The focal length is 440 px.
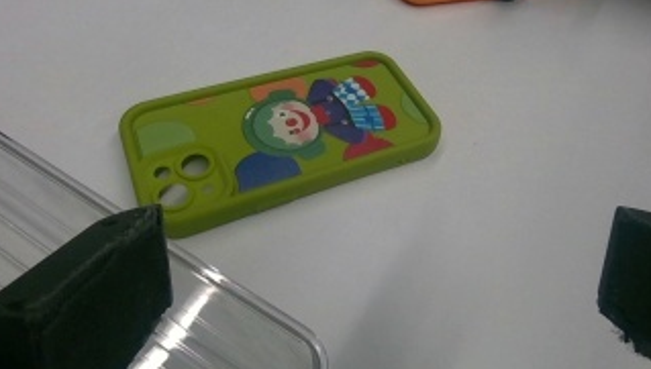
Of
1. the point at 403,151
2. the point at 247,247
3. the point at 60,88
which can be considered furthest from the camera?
the point at 60,88

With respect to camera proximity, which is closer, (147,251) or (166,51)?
(147,251)

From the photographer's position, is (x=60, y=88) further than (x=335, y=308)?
Yes

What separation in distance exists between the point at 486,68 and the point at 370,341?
19.4 centimetres

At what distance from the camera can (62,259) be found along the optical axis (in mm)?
67

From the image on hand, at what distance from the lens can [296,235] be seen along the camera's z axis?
0.199 meters

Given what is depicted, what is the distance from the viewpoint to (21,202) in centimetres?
19.8

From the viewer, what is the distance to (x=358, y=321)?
0.582 feet

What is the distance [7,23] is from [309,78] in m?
0.183

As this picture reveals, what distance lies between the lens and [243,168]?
20.5cm

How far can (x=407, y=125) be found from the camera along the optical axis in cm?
22.9

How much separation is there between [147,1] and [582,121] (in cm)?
28.3

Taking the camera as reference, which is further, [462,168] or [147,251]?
[462,168]

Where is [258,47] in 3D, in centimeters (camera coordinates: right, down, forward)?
(-4.1, -8.4, 27.4)

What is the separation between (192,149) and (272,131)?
3.8 centimetres

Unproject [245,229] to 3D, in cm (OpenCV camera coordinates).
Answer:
(-3.5, 2.0, 19.8)

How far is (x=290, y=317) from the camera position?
0.580 feet

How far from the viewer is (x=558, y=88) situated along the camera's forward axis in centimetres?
27.5

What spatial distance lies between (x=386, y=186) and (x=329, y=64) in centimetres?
8.0

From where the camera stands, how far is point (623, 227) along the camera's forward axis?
0.078m

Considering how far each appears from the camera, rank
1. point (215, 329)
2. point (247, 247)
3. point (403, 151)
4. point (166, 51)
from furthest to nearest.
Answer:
point (166, 51)
point (403, 151)
point (247, 247)
point (215, 329)

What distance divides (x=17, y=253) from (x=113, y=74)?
0.112 metres

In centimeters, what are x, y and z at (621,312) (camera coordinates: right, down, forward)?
(5.6, 2.4, 8.0)
